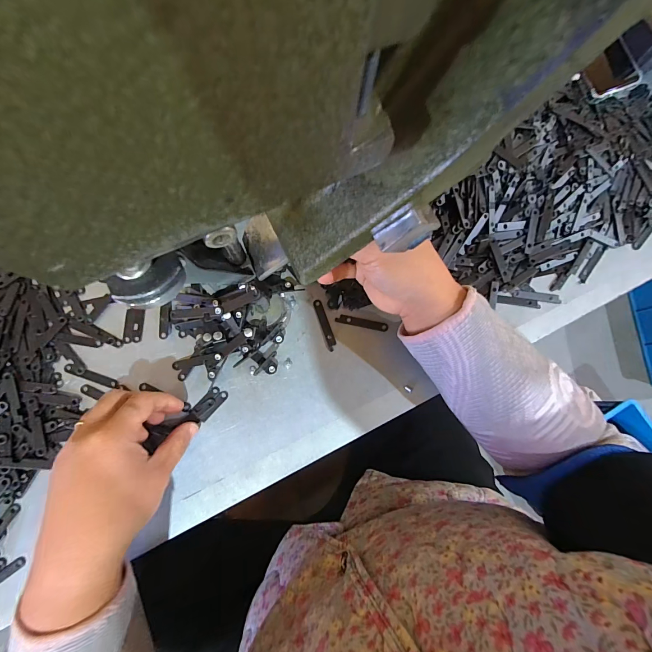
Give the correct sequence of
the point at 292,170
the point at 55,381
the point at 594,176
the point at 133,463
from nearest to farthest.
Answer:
the point at 292,170 < the point at 133,463 < the point at 55,381 < the point at 594,176

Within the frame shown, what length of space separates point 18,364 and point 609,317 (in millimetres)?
1648

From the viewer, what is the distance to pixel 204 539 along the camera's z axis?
443 mm

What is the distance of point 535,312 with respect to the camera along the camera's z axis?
340 millimetres

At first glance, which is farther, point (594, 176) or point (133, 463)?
point (594, 176)

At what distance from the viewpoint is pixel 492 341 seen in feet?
0.809

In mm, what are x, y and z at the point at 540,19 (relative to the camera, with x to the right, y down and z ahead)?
(53, -75, 78)

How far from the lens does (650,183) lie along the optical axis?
378 mm

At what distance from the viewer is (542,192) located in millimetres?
347

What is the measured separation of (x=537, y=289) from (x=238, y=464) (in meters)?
0.357

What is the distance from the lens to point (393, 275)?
23.8 cm

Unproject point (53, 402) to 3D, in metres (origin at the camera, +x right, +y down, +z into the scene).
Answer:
(-0.250, 0.070, 0.291)

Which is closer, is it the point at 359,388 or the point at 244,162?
the point at 244,162

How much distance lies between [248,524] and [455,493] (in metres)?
0.307

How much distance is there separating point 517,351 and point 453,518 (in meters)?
0.154

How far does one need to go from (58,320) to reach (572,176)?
22.05 inches

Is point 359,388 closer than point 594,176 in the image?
Yes

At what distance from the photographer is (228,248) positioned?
7.14 inches

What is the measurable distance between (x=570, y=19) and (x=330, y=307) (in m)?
0.258

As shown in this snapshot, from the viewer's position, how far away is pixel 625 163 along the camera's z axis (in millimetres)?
377

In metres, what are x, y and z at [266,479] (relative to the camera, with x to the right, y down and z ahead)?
(-0.055, 0.142, 0.294)

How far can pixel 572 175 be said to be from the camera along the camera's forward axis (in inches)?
14.06

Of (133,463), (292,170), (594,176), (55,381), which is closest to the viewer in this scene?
(292,170)
